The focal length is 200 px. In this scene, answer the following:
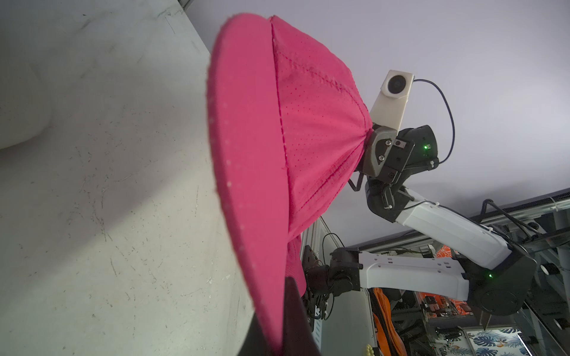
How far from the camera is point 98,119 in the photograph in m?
0.260

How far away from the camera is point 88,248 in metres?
0.206

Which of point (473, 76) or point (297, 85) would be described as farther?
point (473, 76)

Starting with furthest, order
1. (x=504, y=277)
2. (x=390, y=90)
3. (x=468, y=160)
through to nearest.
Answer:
(x=468, y=160) → (x=504, y=277) → (x=390, y=90)

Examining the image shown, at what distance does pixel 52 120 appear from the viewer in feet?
0.723

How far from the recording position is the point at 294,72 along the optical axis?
0.105m

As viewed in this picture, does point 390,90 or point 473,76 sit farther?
point 473,76

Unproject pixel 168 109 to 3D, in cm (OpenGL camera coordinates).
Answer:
(-20.3, 11.1, -36.2)

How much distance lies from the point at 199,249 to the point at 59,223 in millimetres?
161

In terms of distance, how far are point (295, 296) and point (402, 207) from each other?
36.9cm

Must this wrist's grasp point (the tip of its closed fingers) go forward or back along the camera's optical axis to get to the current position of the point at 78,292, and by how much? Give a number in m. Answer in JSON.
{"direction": "forward", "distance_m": 0.094}

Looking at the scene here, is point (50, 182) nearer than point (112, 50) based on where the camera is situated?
Yes

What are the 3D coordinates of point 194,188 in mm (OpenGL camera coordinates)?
(-150, -22, -347)

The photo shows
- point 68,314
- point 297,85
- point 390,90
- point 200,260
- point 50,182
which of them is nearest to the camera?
point 297,85

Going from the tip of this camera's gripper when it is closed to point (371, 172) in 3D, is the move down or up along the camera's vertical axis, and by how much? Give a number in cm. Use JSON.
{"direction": "up", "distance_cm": 5.4}

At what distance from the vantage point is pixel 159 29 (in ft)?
1.388

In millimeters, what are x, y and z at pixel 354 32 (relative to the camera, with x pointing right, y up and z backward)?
(198, 356, -531)

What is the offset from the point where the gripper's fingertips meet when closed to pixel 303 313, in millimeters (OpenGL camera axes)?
(8, 5, 24)

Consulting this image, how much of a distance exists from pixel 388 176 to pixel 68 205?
39.6 cm

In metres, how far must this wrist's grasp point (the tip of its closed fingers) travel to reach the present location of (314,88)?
0.102

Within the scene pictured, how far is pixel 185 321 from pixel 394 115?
0.381 metres

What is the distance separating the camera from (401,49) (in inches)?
20.60

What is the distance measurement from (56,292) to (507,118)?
3.002 ft

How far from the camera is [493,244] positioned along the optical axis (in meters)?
0.360

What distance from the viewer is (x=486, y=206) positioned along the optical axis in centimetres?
62.3

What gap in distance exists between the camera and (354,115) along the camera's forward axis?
0.527 feet

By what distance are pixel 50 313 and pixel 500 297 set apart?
63.6cm
